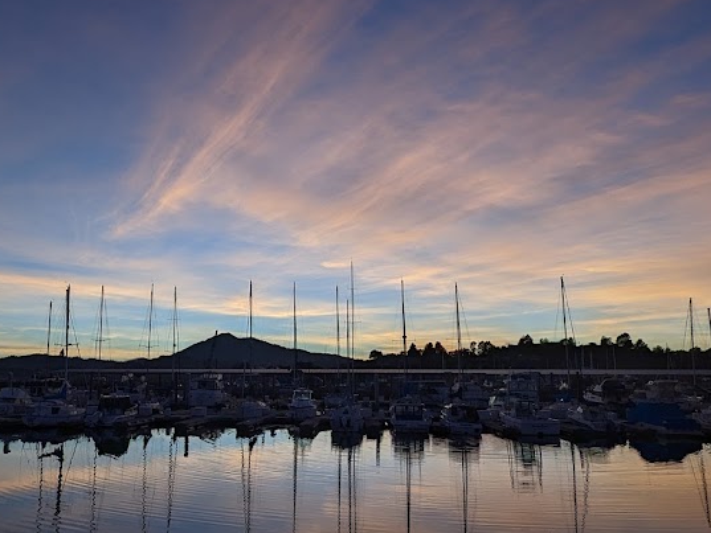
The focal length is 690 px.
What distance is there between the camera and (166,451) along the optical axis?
150 ft

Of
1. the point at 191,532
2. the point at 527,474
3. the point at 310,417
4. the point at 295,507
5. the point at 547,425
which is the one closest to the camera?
the point at 191,532

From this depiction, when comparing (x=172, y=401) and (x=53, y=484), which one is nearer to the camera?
(x=53, y=484)

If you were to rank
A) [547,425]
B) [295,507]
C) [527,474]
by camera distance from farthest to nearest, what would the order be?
[547,425]
[527,474]
[295,507]

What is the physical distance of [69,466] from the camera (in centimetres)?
3772

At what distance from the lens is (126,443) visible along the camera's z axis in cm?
4973

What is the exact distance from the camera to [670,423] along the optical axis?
5605 centimetres

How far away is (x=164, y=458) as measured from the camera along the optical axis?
42239mm

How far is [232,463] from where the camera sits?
4055 centimetres

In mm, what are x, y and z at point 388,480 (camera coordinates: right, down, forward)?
(1575, 10716, 34327)

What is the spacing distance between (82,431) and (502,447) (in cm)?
3428

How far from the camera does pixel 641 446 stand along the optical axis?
51223 mm

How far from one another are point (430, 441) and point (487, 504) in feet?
87.2

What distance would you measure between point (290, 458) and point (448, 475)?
1162 centimetres

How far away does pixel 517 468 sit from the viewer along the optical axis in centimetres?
3898

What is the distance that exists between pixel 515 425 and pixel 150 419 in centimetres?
3198

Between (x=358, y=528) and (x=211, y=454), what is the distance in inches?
935

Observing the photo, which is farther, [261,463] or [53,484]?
[261,463]

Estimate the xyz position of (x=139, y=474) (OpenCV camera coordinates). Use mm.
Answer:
(-11511, 11101, 35396)

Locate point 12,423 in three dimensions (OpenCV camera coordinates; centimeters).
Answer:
(-2932, 1350, 5588)

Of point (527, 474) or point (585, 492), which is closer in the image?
point (585, 492)

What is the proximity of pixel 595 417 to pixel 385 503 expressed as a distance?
118 ft

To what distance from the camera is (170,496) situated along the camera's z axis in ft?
95.0
